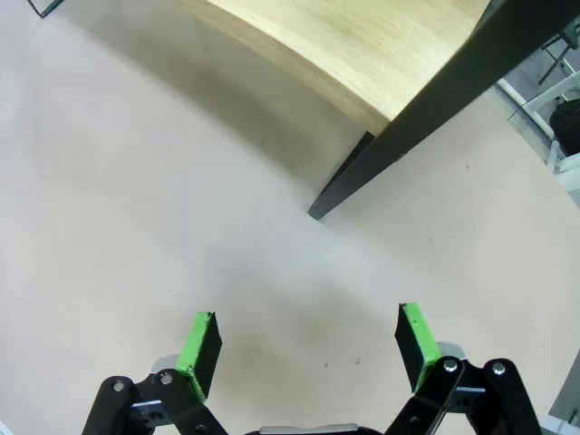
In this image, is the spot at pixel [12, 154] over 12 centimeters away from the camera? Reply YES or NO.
YES
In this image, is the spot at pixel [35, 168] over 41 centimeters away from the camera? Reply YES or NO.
NO
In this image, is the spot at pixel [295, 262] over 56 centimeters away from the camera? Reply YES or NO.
NO
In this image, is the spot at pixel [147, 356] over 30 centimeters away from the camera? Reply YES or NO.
NO
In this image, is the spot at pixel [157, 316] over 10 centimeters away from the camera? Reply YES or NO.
YES
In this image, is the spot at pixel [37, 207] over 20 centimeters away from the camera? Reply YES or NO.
YES
